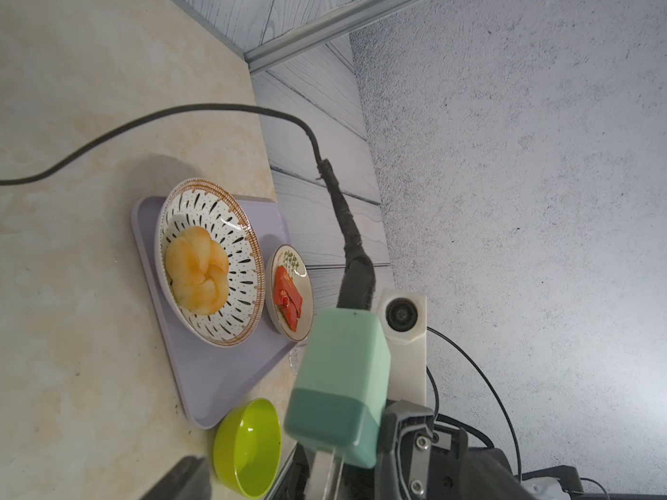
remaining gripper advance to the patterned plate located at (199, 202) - 357 mm.
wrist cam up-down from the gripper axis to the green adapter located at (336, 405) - 6 mm up.
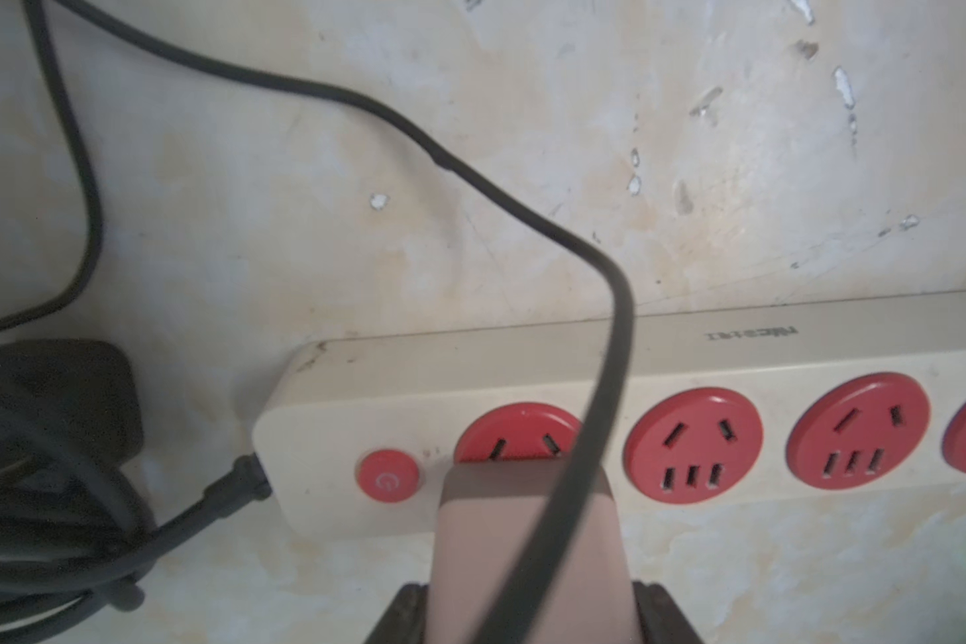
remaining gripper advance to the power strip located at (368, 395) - 23 mm.
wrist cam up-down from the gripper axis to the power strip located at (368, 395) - 32 mm up.
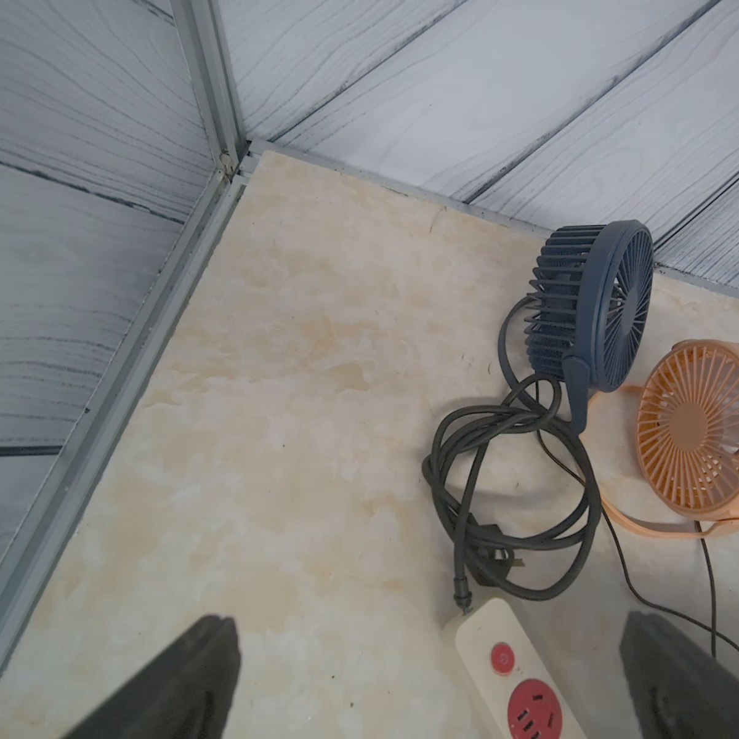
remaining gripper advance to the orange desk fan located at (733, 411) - 184 mm.
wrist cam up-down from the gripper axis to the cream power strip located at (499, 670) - 193 mm down.
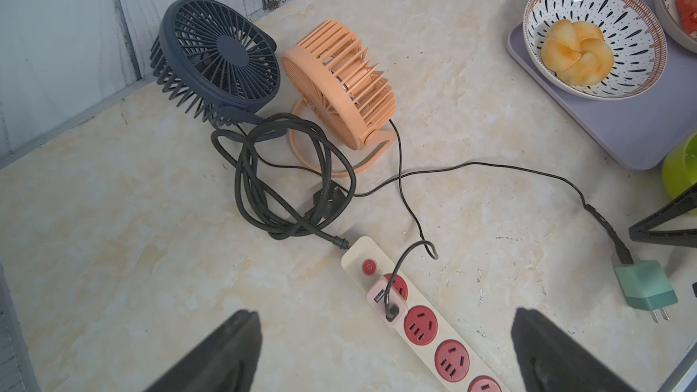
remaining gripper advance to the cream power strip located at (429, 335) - 120 mm.
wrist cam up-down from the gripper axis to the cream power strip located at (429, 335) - 196 mm down.
